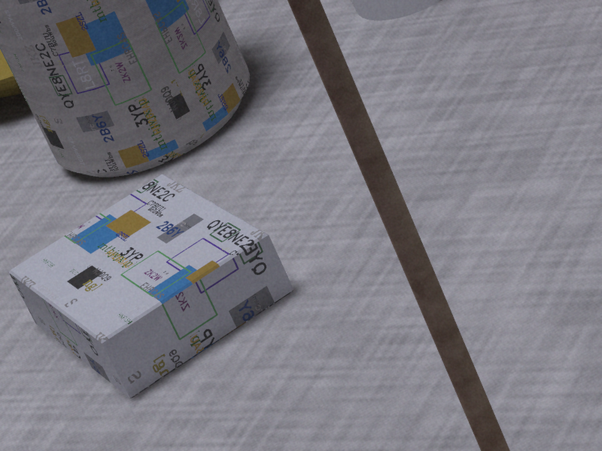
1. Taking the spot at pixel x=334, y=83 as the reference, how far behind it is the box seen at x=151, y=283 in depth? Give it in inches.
Roughly 9.8 in.
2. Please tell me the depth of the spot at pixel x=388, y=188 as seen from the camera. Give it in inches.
Estimated at 20.1 in.
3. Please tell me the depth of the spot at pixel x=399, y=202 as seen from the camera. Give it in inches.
20.2 in from the camera.
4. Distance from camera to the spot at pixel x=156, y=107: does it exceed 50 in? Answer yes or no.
No.
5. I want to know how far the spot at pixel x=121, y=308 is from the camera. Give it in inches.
It's 29.1 in away.
